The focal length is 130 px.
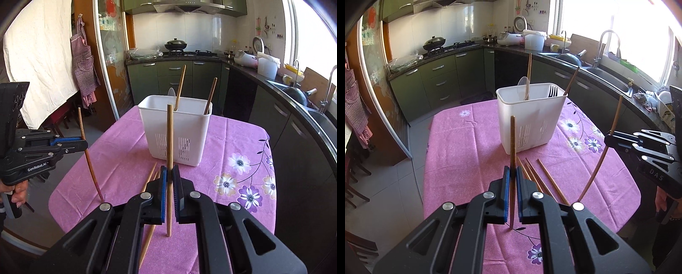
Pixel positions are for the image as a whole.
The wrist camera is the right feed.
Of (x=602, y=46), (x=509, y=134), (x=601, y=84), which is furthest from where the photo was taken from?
(x=602, y=46)

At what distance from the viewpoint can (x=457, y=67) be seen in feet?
4.44

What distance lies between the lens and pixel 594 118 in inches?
28.61

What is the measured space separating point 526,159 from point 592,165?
193mm

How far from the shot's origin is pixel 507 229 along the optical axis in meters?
0.21

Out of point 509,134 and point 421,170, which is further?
point 421,170

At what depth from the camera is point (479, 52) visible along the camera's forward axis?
1.39 meters

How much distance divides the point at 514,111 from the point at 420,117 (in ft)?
5.77

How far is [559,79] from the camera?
0.81m

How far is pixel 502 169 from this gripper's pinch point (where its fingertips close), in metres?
0.17

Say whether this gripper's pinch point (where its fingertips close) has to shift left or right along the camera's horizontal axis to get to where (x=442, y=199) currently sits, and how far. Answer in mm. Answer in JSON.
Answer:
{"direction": "left", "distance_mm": 154}

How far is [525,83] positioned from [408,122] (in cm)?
180.4

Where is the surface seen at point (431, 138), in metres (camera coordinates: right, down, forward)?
(-0.254, -0.001, 0.356)

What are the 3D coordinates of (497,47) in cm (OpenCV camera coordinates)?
(-16.1, -99.3, 116.2)

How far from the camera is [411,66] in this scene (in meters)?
0.95

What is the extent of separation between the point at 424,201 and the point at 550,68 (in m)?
1.02

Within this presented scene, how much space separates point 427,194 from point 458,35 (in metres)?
2.17

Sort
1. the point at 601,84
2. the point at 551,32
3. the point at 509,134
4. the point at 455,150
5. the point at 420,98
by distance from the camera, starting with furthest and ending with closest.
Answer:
the point at 420,98, the point at 551,32, the point at 601,84, the point at 455,150, the point at 509,134

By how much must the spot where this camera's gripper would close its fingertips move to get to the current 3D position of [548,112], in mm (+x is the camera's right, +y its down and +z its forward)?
(77, -89, 127)

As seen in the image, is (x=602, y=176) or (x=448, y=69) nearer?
(x=602, y=176)

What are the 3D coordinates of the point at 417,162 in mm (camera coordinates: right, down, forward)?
(-975, 247, 1053)

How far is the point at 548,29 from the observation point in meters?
1.09

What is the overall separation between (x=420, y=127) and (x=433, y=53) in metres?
1.00

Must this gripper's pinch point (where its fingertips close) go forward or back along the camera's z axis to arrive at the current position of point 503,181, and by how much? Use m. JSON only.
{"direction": "back", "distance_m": 0.035}

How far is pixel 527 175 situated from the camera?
0.944 ft

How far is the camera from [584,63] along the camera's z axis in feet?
2.82
